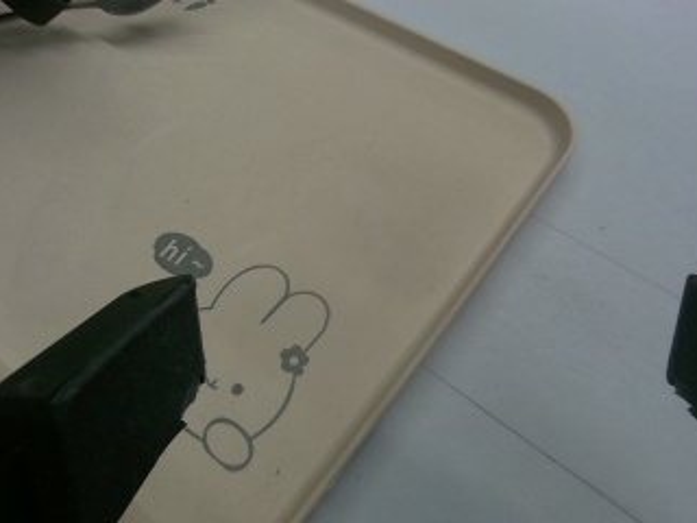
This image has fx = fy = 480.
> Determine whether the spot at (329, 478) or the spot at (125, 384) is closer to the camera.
Of the spot at (329, 478) and the spot at (125, 384), the camera is closer to the spot at (125, 384).
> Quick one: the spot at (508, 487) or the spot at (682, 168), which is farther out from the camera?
Between the spot at (682, 168) and the spot at (508, 487), the more distant from the lens is the spot at (682, 168).
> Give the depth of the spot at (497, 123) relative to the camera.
The spot at (497, 123) appears at a camera distance of 25.0 cm.
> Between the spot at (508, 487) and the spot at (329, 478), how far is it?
A straight line from the spot at (329, 478) to the spot at (508, 487) would be 6.4 cm long.
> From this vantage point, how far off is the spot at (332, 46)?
In camera coordinates, the spot at (332, 46) has a depth of 28.9 cm.
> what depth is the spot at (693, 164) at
Seen from the camera, the spot at (693, 164) lies at a depth of 23.2 cm.
